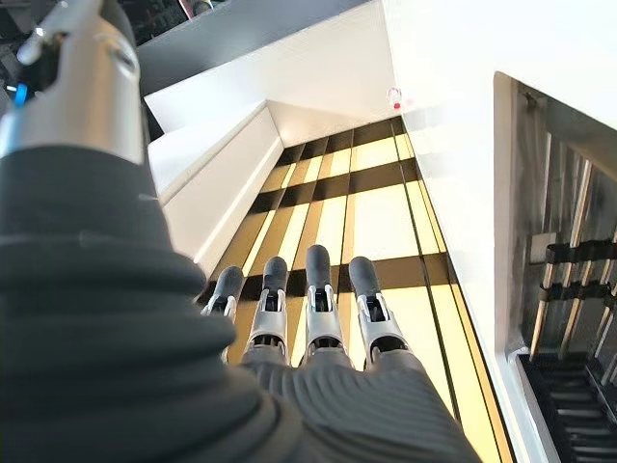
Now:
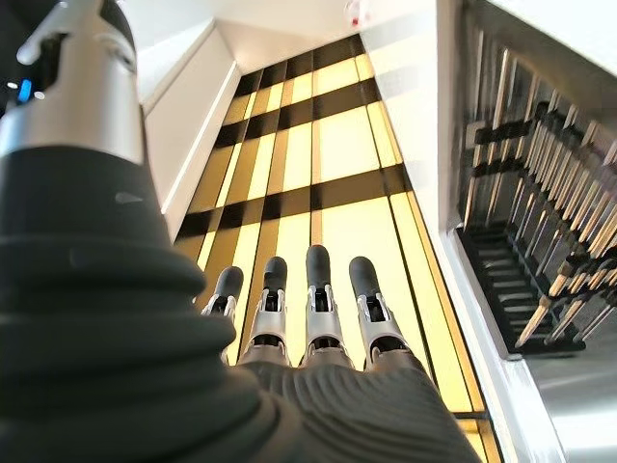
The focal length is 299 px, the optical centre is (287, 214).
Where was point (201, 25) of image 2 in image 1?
[253, 105]
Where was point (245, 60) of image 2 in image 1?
[289, 134]
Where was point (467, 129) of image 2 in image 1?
[532, 240]
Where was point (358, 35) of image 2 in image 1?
[399, 117]
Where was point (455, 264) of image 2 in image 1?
[520, 404]
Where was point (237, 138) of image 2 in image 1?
[272, 205]
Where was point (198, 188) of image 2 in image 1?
[225, 254]
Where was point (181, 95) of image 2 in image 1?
[224, 163]
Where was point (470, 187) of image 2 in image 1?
[540, 311]
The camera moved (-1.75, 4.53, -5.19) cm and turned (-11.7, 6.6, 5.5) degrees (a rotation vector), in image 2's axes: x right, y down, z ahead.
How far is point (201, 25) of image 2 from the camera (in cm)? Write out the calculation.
In image 1: (253, 105)
Lens distortion: small
Without the rotation = (253, 105) rotated by (11.7, -6.6, -5.5) degrees = (197, 32)
Shift in y = 32 - 25 = 7 px, too small to triangulate
Estimated depth: about 180.3 cm
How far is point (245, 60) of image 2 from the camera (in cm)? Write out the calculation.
In image 1: (289, 134)
Lens distortion: small
Without the rotation = (289, 134) rotated by (11.7, -6.6, -5.5) degrees = (242, 65)
Shift in y = 65 - 60 = 5 px, too small to triangulate
Estimated depth: about 199.2 cm
